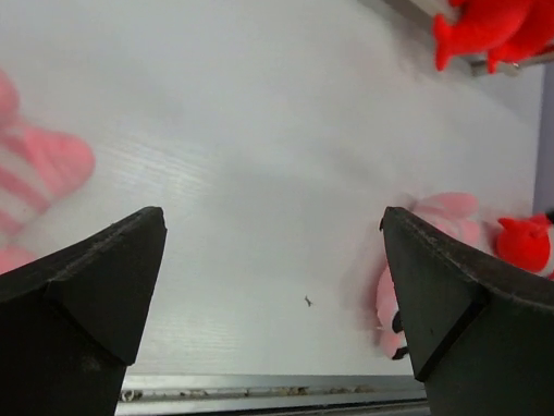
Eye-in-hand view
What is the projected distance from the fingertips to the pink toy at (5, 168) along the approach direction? 5.7 centimetres
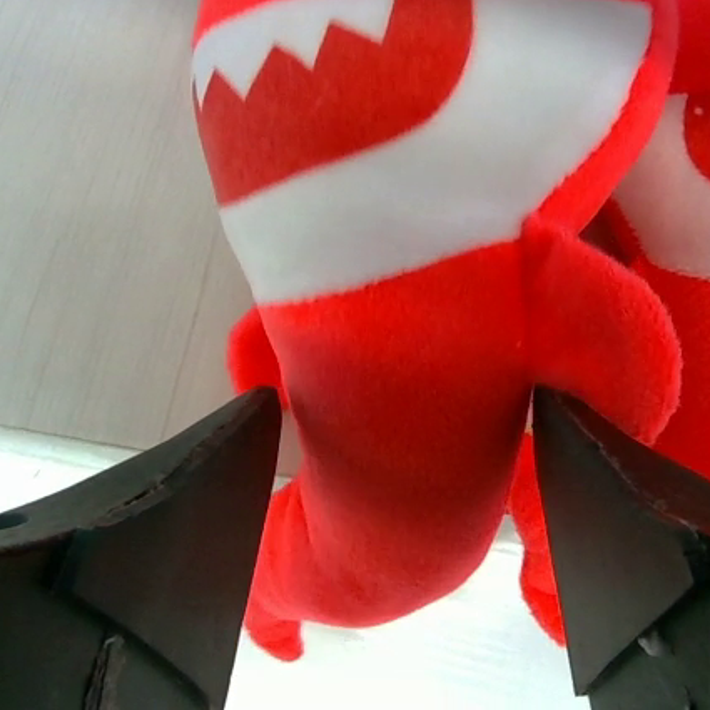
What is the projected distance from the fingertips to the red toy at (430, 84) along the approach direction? 2.4 centimetres
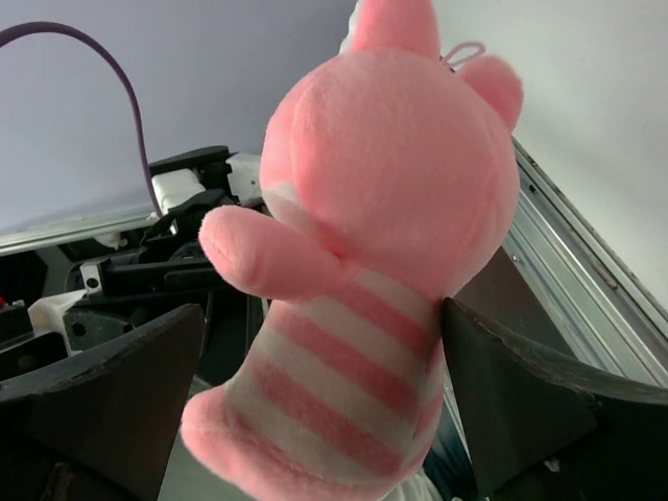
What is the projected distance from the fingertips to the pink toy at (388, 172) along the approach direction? 1.6 centimetres
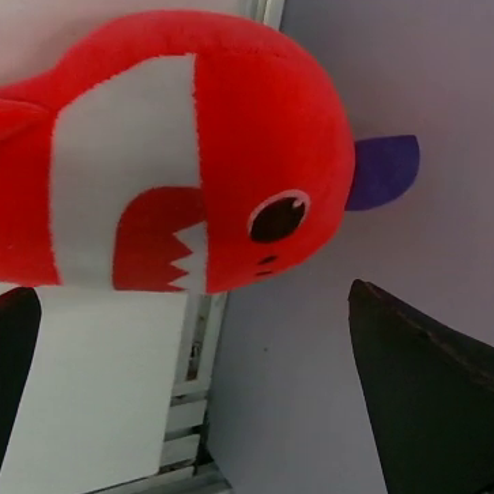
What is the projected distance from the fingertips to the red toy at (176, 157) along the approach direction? 3.8 centimetres
